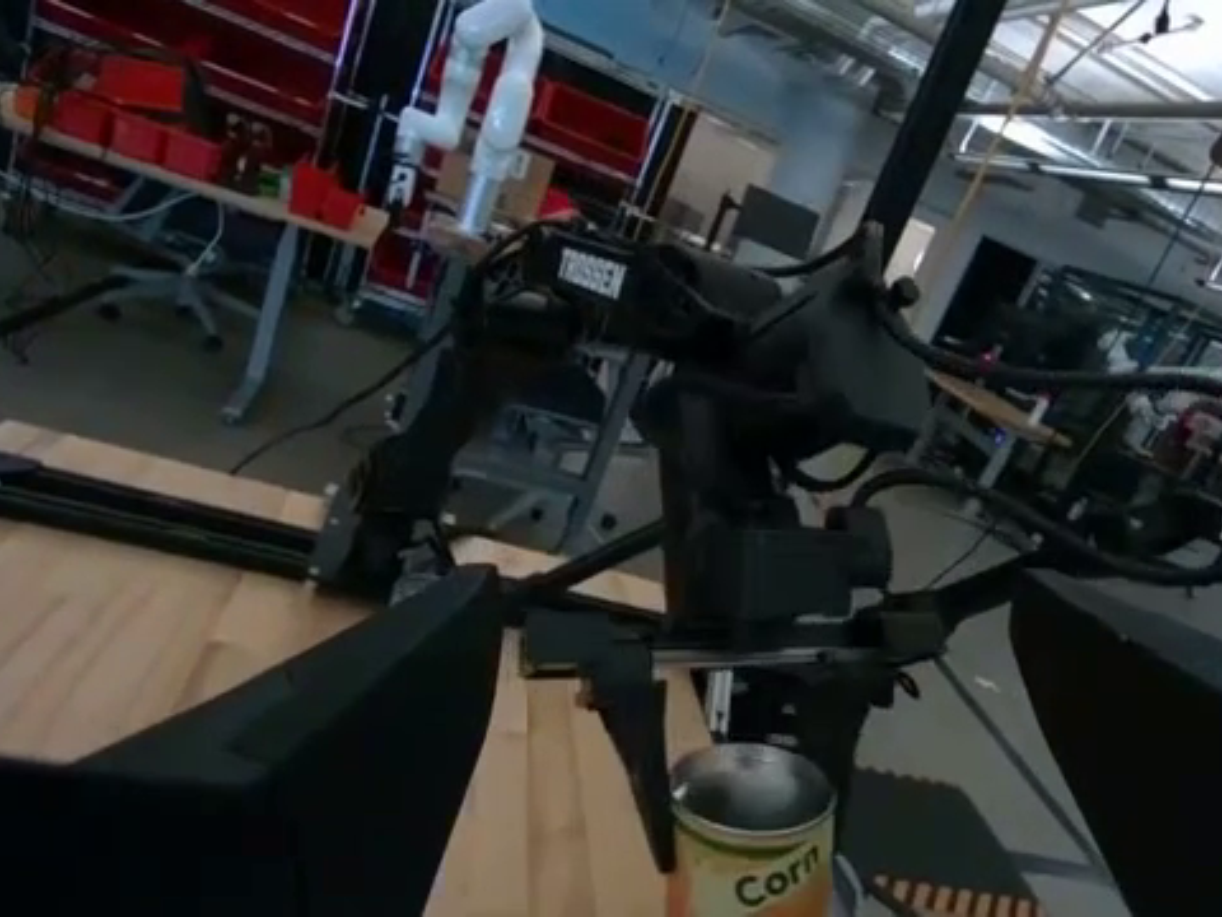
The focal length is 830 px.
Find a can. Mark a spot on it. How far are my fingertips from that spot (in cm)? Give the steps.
Where the fingertips would meet: pixel (771, 610), depth ≈ 11.0 cm
Can: pixel (754, 801), depth ≈ 33.7 cm
Ahead = object depth − fingertip depth = 33.7 − 11.0 = 22.7 cm
Right of the fingertips ≈ 1.4 cm
Down from the fingertips ≈ 11.8 cm
Straight-line distance = √(ahead² + right² + down²) = √(22.7² + 1.4² + 11.8²) = 25.6 cm
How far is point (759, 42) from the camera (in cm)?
509.2
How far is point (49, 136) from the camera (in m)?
2.537
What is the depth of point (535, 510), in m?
2.909
